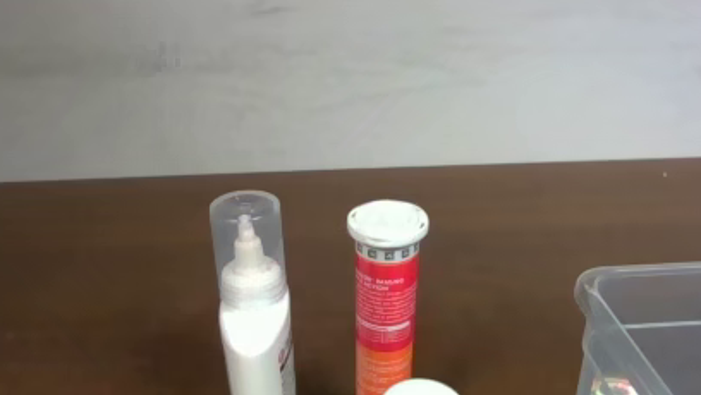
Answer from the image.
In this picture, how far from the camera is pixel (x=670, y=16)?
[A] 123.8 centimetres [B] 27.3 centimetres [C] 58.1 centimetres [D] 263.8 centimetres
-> C
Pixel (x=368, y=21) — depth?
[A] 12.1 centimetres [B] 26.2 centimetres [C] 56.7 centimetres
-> C
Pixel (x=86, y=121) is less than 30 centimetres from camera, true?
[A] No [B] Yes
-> A
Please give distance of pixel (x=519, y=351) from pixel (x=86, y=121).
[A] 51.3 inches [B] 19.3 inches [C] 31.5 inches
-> B
